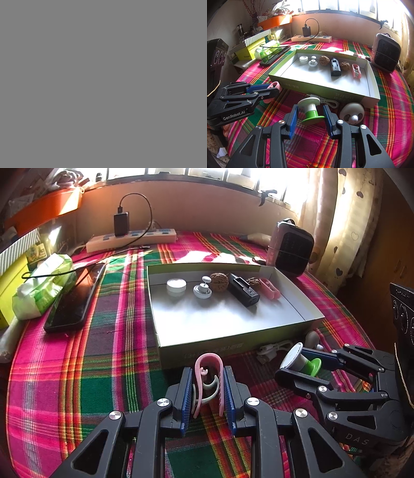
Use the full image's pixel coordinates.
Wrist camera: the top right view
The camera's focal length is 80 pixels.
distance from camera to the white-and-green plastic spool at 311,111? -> about 10.0 cm
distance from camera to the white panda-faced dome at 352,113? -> about 10.7 cm
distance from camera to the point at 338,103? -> about 13.8 cm
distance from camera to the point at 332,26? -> about 42.2 cm
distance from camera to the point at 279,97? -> about 17.0 cm
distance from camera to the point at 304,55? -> about 26.1 cm
